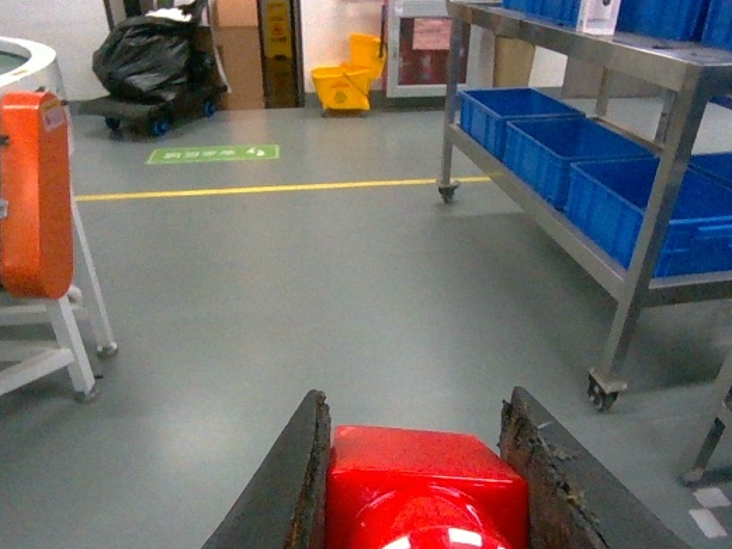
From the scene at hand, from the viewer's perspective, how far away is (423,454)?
0.090 metres

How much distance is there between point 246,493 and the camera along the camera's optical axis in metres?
0.071

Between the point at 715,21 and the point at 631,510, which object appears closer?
the point at 631,510

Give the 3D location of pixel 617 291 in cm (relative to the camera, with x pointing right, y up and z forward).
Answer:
(62.9, -4.3, 141.4)

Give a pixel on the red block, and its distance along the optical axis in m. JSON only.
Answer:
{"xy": [427, 524], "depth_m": 0.073}

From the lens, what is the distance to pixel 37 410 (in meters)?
1.533

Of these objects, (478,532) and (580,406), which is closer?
(478,532)

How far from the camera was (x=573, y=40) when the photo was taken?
1561 millimetres

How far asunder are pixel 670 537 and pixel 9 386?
1659 millimetres

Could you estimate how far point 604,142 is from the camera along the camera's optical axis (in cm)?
201.6

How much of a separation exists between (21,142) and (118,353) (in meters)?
0.793

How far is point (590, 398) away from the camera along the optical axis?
5.099ft

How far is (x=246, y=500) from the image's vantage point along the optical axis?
70mm

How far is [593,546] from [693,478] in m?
1.523

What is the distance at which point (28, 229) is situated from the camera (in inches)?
46.40

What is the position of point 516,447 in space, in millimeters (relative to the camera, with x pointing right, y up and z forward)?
(23, -27, 88)

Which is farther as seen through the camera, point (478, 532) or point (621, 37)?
point (621, 37)

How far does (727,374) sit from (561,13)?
126.0cm
